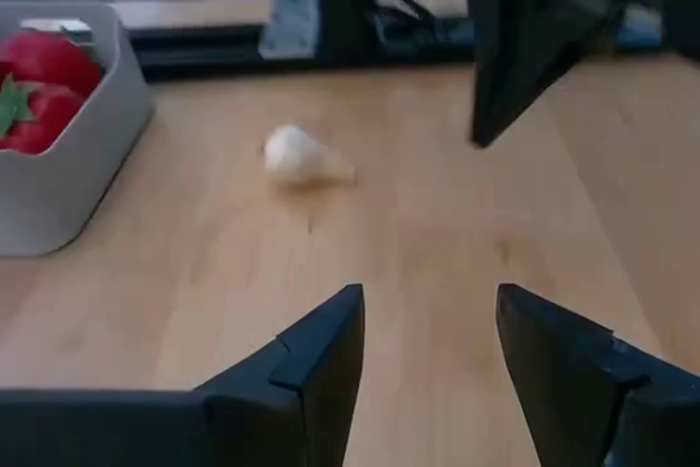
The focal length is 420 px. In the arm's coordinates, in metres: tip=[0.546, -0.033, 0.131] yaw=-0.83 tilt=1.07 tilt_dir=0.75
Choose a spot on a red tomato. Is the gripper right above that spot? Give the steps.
Red tomato: at (48, 60)
Where the gripper would land: (420, 447)
Error right in the image ≈ -0.262 m
Error up in the image ≈ 0.241 m
Image right, in the arm's axes = (cos(yaw), sin(yaw)) = (cos(-0.83), sin(-0.83)) = (0.675, -0.738)
Image up, in the arm's axes = (-sin(yaw), cos(yaw)) = (0.738, 0.675)
Move = error right * image right + error up * image up = -0.262 * (0.675, -0.738) + 0.241 * (0.738, 0.675) = (0.001, 0.356) m
Goal = tip + move = (0.546, -0.033) + (0.001, 0.356) = (0.547, 0.323) m
Distance to move = sqrt(0.001^2 + 0.356^2) = 0.356 m
Lined up (within 0.02 m)? 0.356 >= 0.02, so no
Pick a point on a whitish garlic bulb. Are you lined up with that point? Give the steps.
Whitish garlic bulb: at (302, 162)
Where the gripper would land: (420, 447)
Error right in the image ≈ -0.076 m
Error up in the image ≈ 0.176 m
Image right, in the arm's axes = (cos(yaw), sin(yaw)) = (cos(-0.83), sin(-0.83)) = (0.675, -0.738)
Image up, in the arm's axes = (-sin(yaw), cos(yaw)) = (0.738, 0.675)
Move = error right * image right + error up * image up = -0.076 * (0.675, -0.738) + 0.176 * (0.738, 0.675) = (0.079, 0.175) m
Goal = tip + move = (0.546, -0.033) + (0.079, 0.175) = (0.625, 0.142) m
Distance to move = sqrt(0.079^2 + 0.175^2) = 0.192 m
Lined up (within 0.02 m)? 0.192 >= 0.02, so no
